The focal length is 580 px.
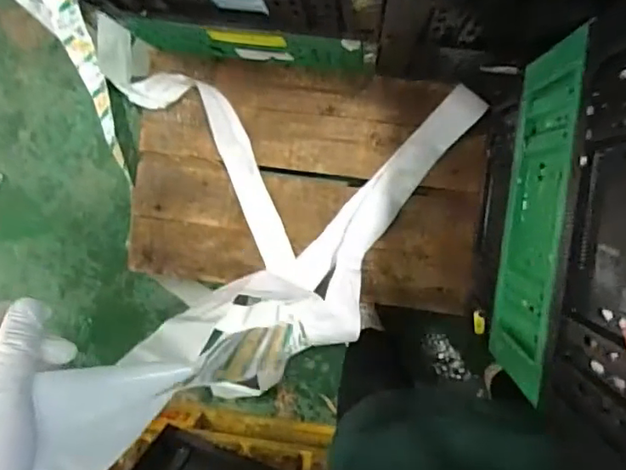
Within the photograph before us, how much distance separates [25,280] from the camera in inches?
48.09

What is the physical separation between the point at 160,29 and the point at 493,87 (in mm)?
539

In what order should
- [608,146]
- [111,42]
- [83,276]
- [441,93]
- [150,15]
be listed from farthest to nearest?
[83,276] → [111,42] → [441,93] → [150,15] → [608,146]

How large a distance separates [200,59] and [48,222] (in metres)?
0.503

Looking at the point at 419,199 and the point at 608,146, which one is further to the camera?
the point at 419,199

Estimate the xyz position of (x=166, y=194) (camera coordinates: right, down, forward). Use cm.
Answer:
(-26.5, -7.4, 103.6)

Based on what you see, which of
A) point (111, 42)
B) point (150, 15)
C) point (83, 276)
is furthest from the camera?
point (83, 276)

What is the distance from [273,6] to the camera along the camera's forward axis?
0.712 m

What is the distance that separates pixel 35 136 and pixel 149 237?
1.245 ft

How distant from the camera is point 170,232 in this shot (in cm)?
104.5

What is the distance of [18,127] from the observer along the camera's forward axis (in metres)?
1.210

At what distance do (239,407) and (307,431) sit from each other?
0.153 meters

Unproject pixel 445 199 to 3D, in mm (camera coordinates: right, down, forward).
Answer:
(231, -62, 1001)

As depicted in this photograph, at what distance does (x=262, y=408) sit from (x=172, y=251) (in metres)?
0.408

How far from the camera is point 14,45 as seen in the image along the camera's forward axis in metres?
1.187

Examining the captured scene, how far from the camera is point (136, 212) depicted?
1.066 metres

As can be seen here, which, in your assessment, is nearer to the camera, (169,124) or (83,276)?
(169,124)

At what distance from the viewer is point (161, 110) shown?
39.72 inches

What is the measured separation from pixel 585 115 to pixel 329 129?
0.529 m

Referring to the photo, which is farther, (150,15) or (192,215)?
(192,215)

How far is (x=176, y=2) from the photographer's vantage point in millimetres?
721

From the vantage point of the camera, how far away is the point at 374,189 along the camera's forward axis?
100.8 cm

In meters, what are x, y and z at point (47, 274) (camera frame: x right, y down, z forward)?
(-0.567, 0.085, 1.227)
